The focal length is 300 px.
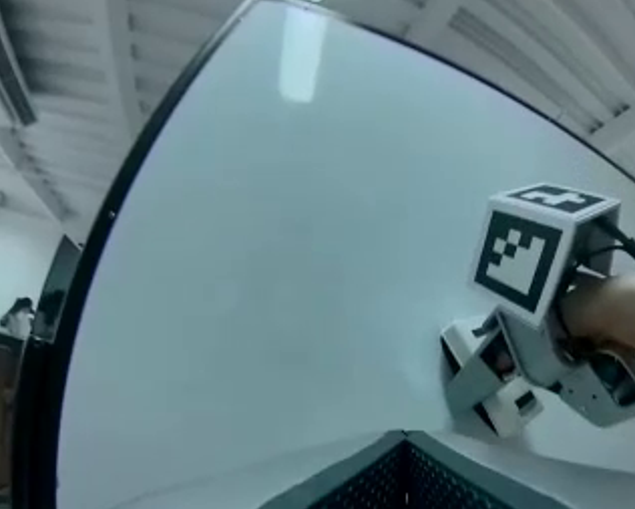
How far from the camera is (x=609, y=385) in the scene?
0.360 feet

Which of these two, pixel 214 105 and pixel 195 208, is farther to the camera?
pixel 214 105

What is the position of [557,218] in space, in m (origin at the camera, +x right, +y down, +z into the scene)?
(0.120, -0.021, 0.122)

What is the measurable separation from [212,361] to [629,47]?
221.7 centimetres

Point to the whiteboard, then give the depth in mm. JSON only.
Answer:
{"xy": [288, 292], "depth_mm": 271}

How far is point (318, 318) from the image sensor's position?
0.872 ft

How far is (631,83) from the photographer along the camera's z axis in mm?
1011

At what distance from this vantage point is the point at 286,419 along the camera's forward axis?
23.1cm

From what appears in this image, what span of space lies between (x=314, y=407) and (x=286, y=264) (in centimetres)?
12.6

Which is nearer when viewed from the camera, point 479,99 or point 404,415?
point 404,415

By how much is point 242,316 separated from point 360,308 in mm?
104

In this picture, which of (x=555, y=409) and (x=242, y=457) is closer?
(x=242, y=457)

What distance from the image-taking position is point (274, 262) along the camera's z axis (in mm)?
279

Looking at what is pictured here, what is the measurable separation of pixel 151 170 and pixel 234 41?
225 mm

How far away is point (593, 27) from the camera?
0.94 m

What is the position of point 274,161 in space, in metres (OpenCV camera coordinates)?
(-0.046, -0.095, 0.319)

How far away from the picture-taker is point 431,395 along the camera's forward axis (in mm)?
251

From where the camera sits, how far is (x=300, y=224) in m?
0.30
